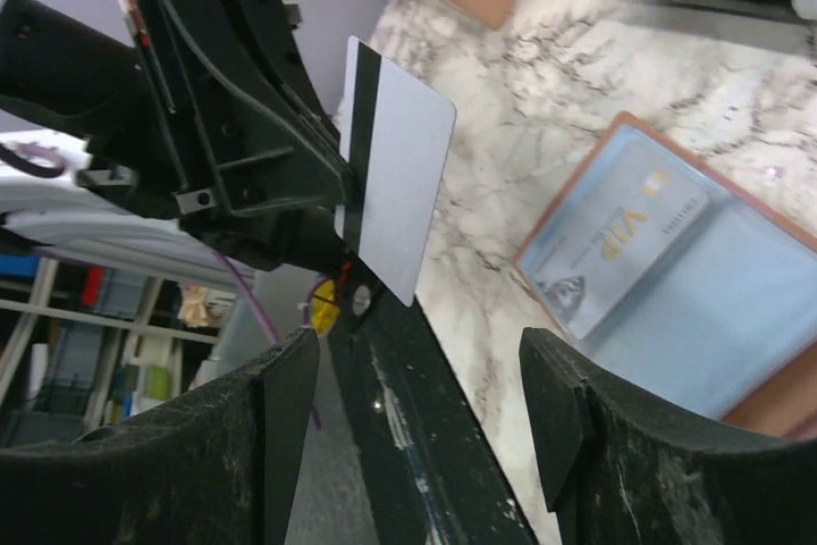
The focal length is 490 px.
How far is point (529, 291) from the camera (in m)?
0.29
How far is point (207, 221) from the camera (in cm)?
39.5
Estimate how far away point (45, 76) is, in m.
0.24
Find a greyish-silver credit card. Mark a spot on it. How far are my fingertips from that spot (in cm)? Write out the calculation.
Where the fingertips would meet: at (420, 336), depth ~ 14.9 cm
Greyish-silver credit card: at (634, 203), depth ~ 22.6 cm
Forward = object depth - fingertip depth = 22.6 - 14.9 = 7.7 cm
Right of the fingertips ~ 9.5 cm
Down from the fingertips ~ -5.1 cm
Distance = sqrt(forward**2 + right**2 + down**2) = sqrt(7.7**2 + 9.5**2 + (-5.1)**2) = 13.2 cm
